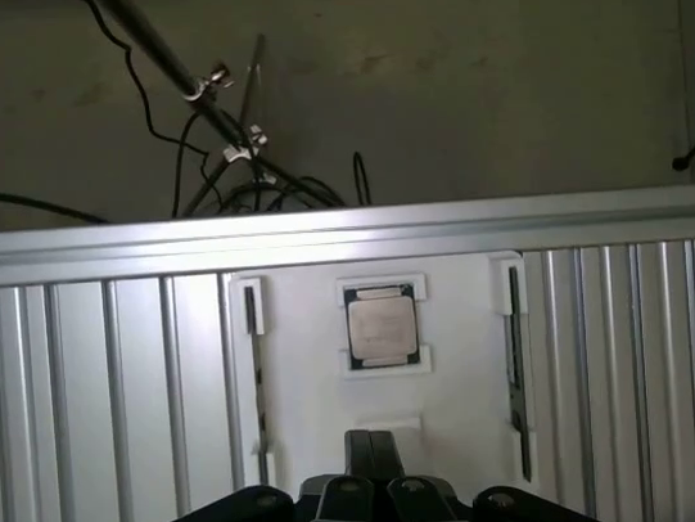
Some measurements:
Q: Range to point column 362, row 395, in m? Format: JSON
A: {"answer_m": 0.336}
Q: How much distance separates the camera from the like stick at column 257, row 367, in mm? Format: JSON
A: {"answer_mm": 323}
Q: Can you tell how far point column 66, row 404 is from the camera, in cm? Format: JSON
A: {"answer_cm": 33.9}
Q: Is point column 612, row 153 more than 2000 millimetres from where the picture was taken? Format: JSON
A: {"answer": false}
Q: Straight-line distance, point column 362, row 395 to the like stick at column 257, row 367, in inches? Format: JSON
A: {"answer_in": 2.8}
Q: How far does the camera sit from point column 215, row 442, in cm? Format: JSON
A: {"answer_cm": 34.5}
